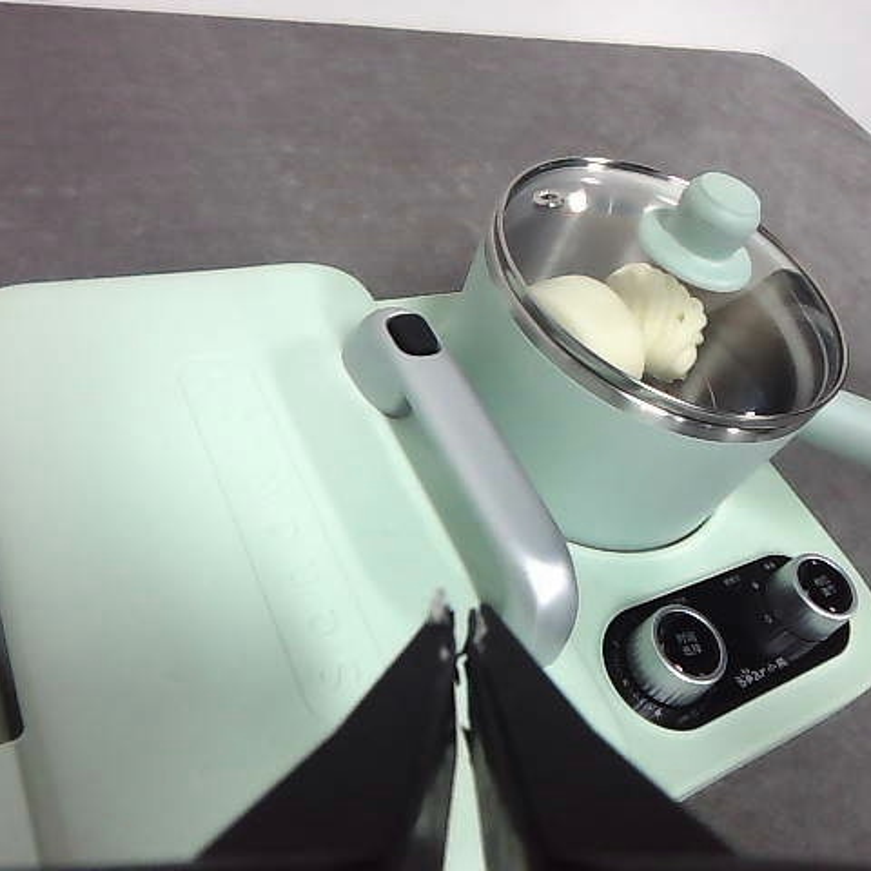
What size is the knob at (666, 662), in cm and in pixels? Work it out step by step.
Actual span ≈ 3.7 cm
Edges: (640, 683), (713, 626)
Apparent span = √((713 - 640)² + (683 - 626)²) = 93 px
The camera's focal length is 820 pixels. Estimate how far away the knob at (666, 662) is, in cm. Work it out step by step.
Distance from the camera = focal length × actual span / apparent span = 820 × 3.7 / 93 = 32.6 cm
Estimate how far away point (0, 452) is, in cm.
26.5
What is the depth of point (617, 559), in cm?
35.9
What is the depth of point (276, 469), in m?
0.292
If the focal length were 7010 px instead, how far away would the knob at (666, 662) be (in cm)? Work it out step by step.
Distance from the camera = focal length × actual span / apparent span = 7010 × 3.7 / 93 = 278.9 cm
